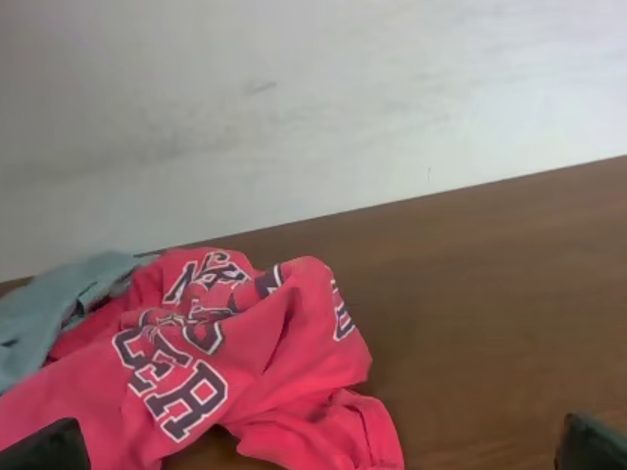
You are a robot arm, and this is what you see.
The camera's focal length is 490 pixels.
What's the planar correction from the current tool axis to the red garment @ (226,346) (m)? left 0.058 meters; down 0.094 meters
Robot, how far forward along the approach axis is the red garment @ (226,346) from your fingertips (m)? around 0.167 meters
